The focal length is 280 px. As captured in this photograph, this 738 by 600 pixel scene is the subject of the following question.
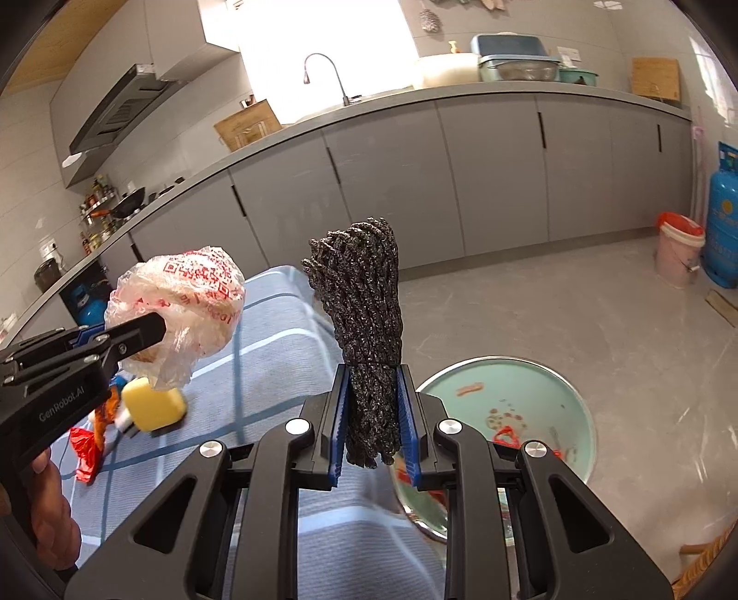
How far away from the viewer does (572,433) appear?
234 mm

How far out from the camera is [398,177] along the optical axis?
979 millimetres

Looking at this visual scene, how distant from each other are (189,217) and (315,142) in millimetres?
695

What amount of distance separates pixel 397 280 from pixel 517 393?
0.965 feet

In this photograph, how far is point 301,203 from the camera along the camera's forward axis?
106.1 cm

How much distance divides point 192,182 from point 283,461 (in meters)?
1.335

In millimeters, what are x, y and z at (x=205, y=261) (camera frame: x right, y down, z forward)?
(-94, -24, 142)

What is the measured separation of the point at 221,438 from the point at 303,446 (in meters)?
0.188

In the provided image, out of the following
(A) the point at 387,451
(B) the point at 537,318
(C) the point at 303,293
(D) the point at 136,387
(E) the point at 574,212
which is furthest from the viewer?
(E) the point at 574,212

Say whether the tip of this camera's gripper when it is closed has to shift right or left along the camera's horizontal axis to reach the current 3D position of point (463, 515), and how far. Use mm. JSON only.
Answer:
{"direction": "right", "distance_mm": 19}

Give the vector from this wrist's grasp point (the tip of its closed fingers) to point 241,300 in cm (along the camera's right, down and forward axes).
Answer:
(-7.4, -3.8, 2.1)

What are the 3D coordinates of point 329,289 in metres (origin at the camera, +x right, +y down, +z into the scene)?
(-0.018, -0.006, 0.125)

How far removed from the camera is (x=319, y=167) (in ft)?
3.198

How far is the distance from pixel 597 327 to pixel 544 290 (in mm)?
275

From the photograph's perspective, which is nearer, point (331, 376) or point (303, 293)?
point (331, 376)

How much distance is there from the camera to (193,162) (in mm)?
1444

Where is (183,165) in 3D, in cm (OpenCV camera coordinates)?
(-125.6, -92.9, 144.9)

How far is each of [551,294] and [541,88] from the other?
0.807m

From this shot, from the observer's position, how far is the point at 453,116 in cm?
82.4

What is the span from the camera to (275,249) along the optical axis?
1.184m

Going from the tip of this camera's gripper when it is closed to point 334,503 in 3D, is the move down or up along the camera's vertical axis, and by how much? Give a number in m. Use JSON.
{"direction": "down", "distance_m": 0.084}

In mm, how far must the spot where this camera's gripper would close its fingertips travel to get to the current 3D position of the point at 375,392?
22

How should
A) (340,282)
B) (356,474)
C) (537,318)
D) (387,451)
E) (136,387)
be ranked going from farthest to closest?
(537,318) → (136,387) → (356,474) → (340,282) → (387,451)

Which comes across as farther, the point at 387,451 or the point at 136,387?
the point at 136,387

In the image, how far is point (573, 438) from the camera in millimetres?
229

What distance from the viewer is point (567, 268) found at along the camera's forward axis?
0.996 meters

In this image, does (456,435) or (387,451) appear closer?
(456,435)
